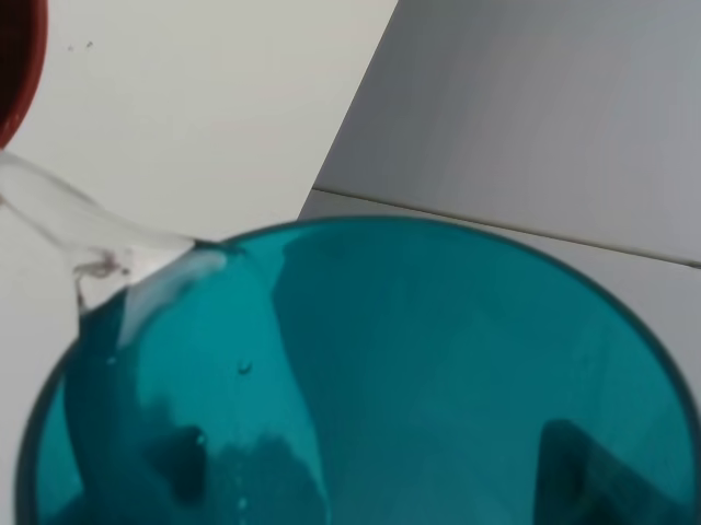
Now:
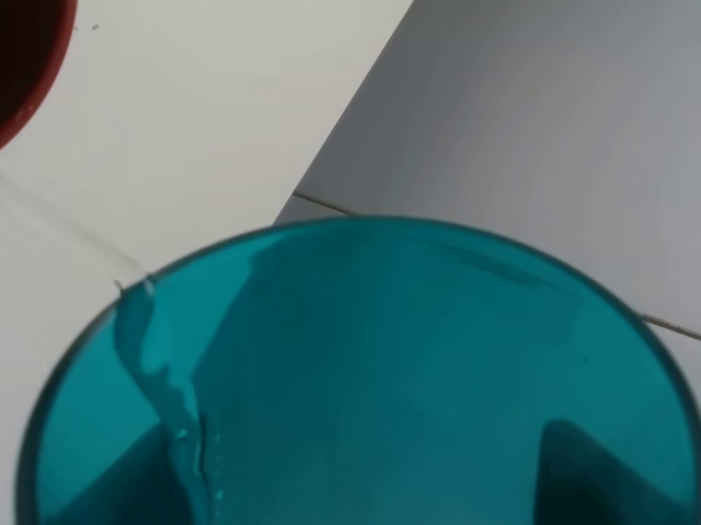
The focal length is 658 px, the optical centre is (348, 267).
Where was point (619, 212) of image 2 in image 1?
[651, 162]
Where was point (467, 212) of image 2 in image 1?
[492, 183]
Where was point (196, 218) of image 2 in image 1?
[216, 220]
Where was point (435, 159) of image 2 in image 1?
[454, 134]
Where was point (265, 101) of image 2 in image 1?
[270, 96]
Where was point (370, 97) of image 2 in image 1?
[381, 82]
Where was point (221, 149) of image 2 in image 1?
[232, 149]
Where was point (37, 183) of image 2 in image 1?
[53, 202]
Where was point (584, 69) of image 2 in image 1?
[596, 21]
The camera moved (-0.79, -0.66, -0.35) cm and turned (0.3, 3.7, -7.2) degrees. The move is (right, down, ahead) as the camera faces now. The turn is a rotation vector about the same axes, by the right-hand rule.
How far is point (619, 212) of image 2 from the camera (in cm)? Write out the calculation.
Match in image 1: (651, 162)
Lens distortion: small
Corrected for the turn = (651, 162) rotated by (-0.3, -3.7, 7.2) degrees = (611, 203)
Shift in y = 203 − 212 = -9 px, too small to triangulate
Depth ≈ 49.5 cm
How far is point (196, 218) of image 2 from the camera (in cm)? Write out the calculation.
Match in image 1: (216, 220)
Lens distortion: small
Corrected for the turn = (216, 220) rotated by (-0.3, -3.7, 7.2) degrees = (178, 204)
Shift in x = 178 − 196 = -18 px
Pixels from centre = 178 − 348 = -170 px
Depth = (focal length × move right − pixels from centre × move ahead) ÷ shift = (658 × (-0.79) − (-170) × (-0.35)) ÷ (-18) = (-519.82 − 59.5) ÷ (-18) = -579.32 ÷ (-18) = 32.2 cm
